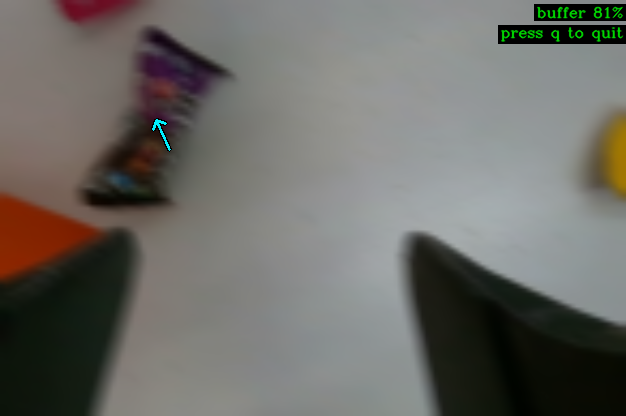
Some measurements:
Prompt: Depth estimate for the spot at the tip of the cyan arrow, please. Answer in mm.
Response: 300 millimetres

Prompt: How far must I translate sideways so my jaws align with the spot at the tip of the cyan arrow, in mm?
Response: left 74 millimetres

